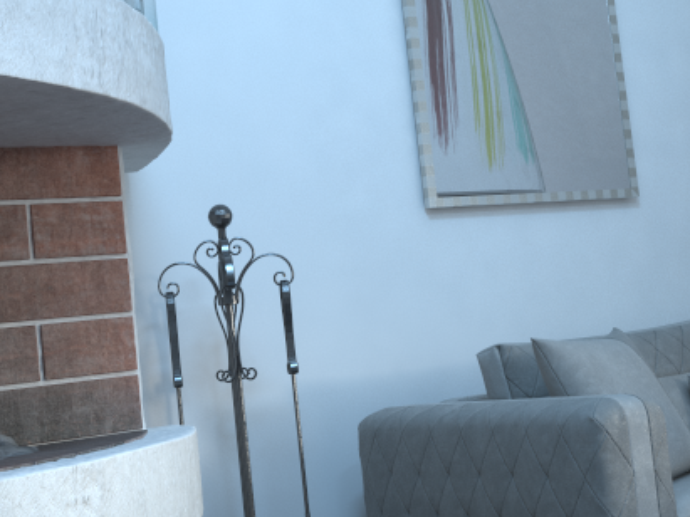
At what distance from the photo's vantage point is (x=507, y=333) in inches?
200

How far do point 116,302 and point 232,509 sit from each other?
3.26 feet

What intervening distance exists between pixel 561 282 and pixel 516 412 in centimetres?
146

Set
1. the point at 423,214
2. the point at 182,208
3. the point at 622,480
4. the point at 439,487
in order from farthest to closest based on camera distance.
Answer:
the point at 423,214 > the point at 182,208 > the point at 439,487 > the point at 622,480

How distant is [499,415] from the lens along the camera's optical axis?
3899 mm

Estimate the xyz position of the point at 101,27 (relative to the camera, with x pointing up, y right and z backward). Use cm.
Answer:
(47, -50, -308)

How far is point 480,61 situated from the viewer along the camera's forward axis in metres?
5.11

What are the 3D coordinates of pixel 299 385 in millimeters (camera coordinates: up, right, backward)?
(-387, -136, -4627)

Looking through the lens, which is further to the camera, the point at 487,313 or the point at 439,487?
the point at 487,313

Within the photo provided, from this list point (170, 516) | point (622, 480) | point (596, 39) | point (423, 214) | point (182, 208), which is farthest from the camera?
point (596, 39)

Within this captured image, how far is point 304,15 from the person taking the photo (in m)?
4.77

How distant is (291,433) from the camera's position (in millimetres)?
4592

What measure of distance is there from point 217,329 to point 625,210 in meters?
1.75

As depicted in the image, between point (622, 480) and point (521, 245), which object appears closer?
point (622, 480)

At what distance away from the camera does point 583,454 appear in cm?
360

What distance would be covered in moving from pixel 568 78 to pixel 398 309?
1.13 meters

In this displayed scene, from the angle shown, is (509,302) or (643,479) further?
(509,302)

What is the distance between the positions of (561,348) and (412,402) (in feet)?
2.98

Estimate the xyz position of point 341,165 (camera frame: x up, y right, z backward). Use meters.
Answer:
(0.30, -0.01, -4.79)

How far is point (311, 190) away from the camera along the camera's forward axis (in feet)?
15.5

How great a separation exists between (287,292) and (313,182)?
2.18 ft

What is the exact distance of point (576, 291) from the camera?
5274 mm

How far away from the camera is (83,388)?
144 inches
